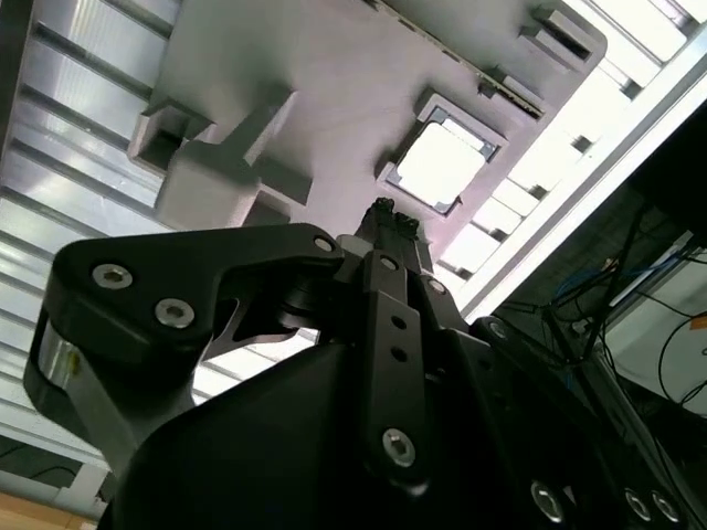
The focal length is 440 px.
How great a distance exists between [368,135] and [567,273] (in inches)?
48.40

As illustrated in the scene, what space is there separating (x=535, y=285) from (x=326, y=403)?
139.0cm

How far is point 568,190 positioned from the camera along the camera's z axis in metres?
0.298

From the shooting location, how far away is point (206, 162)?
144 millimetres

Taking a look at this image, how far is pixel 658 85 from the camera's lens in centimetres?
26.1

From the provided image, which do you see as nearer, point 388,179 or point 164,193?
point 164,193

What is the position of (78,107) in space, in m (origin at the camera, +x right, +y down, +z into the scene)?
(-0.174, -0.099, 0.276)

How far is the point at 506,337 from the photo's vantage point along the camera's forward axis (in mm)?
114

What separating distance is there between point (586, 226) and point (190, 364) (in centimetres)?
135.6

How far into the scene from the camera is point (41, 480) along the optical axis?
83.2 cm

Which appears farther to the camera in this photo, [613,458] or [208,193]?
[208,193]

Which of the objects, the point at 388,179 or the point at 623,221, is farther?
the point at 623,221

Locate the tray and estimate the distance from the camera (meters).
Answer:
[277,56], 0.252 meters

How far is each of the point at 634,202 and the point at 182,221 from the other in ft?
4.382

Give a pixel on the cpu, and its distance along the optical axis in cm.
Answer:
(442, 166), 26.8 cm

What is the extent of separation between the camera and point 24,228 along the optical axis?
32.3cm

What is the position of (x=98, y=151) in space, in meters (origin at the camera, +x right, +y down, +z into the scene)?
(-0.169, -0.075, 0.291)

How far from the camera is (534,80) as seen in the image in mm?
254

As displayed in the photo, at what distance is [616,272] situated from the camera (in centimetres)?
111.8
